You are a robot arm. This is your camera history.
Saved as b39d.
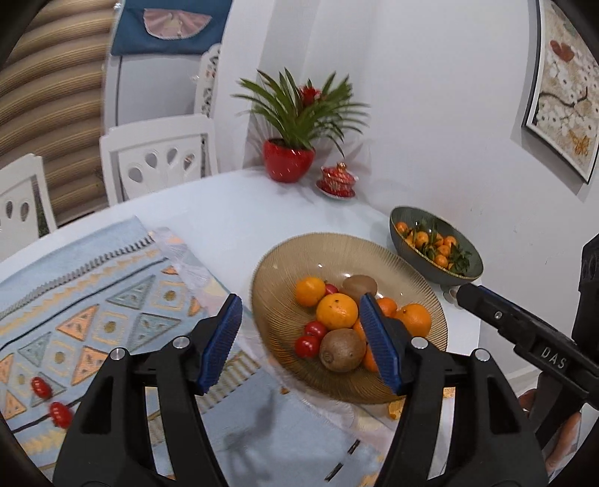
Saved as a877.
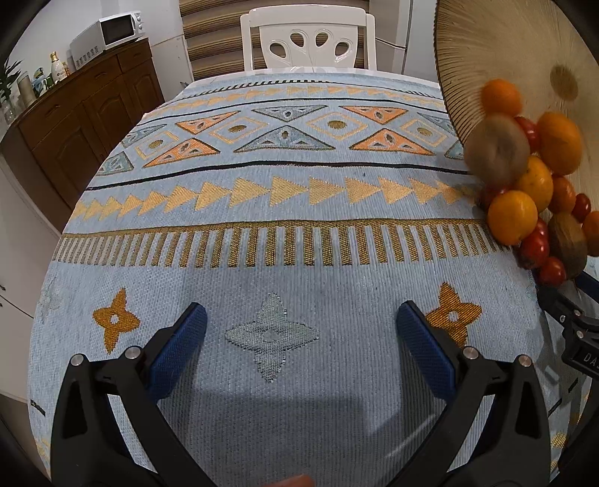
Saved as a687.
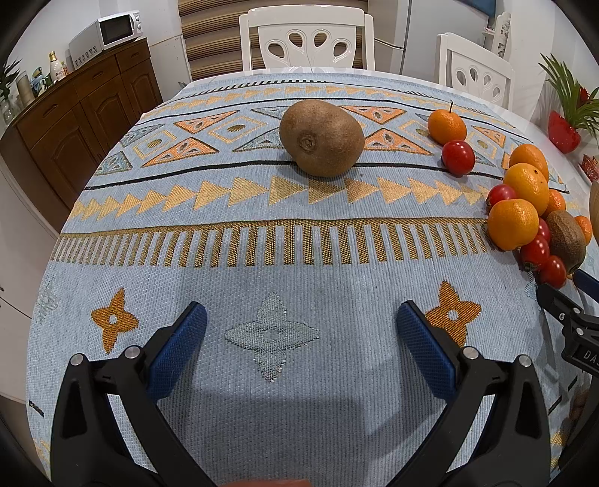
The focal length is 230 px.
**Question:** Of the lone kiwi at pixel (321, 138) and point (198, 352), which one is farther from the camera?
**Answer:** lone kiwi at pixel (321, 138)

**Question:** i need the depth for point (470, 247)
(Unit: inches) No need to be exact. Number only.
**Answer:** 5

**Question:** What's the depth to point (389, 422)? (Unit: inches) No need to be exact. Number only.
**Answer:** 3

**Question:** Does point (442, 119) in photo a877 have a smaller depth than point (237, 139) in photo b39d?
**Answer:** Yes.

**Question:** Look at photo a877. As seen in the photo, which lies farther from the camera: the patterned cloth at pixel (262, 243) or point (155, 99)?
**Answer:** point (155, 99)

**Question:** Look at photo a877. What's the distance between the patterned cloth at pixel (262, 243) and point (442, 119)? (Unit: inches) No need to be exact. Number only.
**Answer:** 11

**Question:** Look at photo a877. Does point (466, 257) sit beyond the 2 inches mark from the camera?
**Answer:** Yes.

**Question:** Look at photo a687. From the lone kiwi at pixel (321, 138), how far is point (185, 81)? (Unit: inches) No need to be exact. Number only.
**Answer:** 74

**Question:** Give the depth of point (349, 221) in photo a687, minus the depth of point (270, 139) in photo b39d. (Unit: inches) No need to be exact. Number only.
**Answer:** -20

